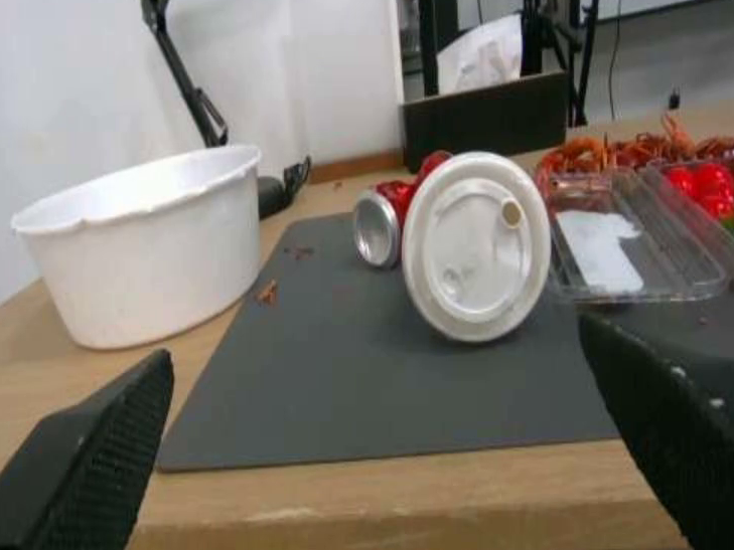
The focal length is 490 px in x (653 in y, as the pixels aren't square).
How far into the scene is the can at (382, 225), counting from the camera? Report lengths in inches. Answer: About 17.3 inches from the camera.
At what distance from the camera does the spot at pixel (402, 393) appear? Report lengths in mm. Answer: Roughly 293 millimeters from the viewpoint.
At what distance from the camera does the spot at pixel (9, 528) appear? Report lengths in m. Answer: Maybe 0.065 meters.
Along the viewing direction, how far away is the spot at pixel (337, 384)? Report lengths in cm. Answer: Depth: 31.2 centimeters.
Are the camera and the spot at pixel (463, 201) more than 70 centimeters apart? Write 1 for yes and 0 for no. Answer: 0
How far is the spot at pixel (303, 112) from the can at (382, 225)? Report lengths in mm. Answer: They're about 445 millimeters apart.
